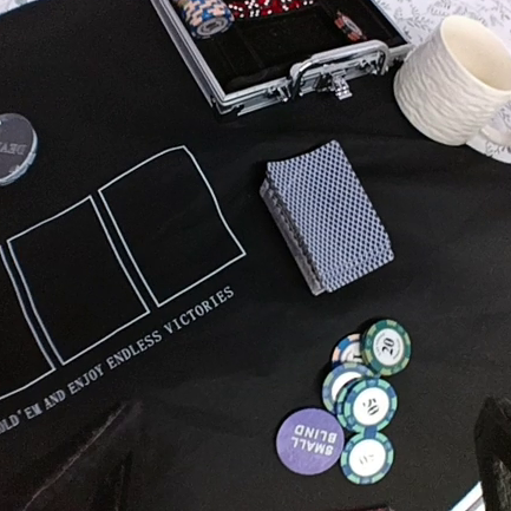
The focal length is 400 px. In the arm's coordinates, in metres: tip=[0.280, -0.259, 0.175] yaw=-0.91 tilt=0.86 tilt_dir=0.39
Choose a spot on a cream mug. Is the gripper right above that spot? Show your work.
Cream mug: pixel (460, 77)
Going straight down, the gripper lands at: (239, 392)
Offset right in the picture: about 0.150 m
Offset up in the picture: about 0.229 m
Picture right, in the arm's axes = (cos(yaw), sin(yaw)) = (cos(-0.91), sin(-0.91)) = (0.614, -0.790)
Picture up, in the arm's axes = (-sin(yaw), cos(yaw)) = (0.790, 0.614)
Move = offset right * picture right + offset up * picture up = 0.150 * (0.614, -0.790) + 0.229 * (0.790, 0.614) = (0.273, 0.022) m
Target = tip + move = (0.280, -0.259) + (0.273, 0.022) = (0.553, -0.237) m
Distance to move = sqrt(0.273^2 + 0.022^2) = 0.274 m
Lined up (within 0.02 m)? 0.274 >= 0.02, so no
